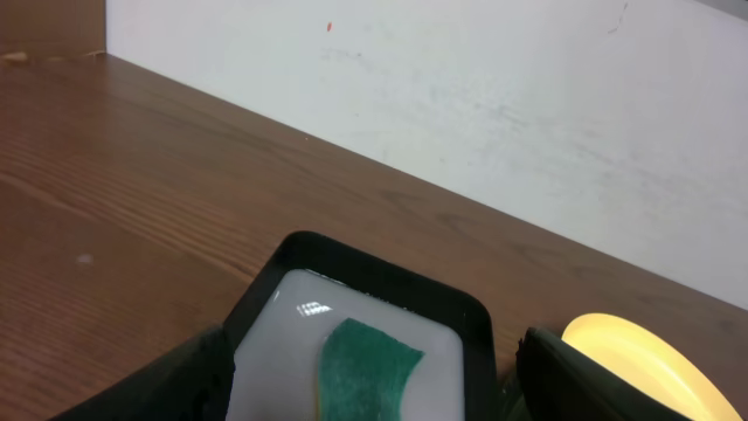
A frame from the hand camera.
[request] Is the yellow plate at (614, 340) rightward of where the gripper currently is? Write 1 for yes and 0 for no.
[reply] 1
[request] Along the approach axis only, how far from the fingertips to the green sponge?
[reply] 11.2 cm.
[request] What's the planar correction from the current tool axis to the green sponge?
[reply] 0.6 cm to the left and 13.0 cm down.
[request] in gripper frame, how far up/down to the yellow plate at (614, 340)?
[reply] 20.2 cm down.
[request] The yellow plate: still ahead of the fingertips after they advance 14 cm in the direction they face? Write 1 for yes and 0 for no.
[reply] 1
